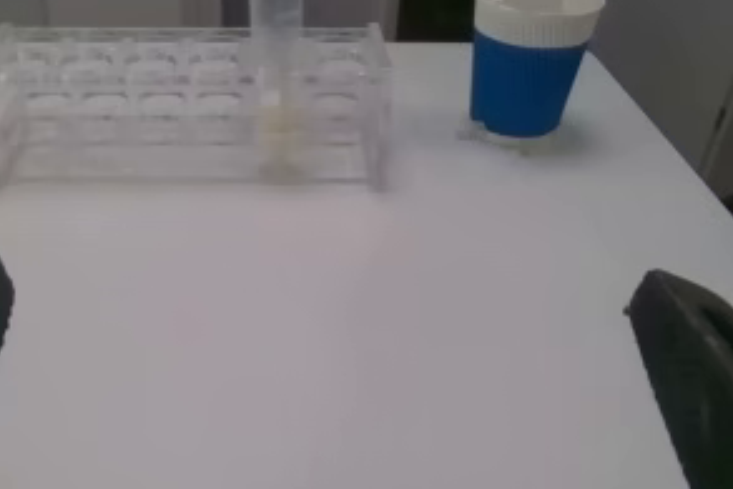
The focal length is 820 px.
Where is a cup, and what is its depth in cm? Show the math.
Pixel: (540, 6)
Endpoints: (473, 41), (585, 46)
Apparent size = sqrt((585 - 473)^2 + (46 - 41)^2) = 112 px
True size ≈ 6.7 cm
Depth = focal length * true size / apparent size = 820 * 6.7 / 112 = 49.1 cm
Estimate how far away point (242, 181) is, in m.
0.494
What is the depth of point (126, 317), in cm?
39.6
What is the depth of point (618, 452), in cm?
32.8
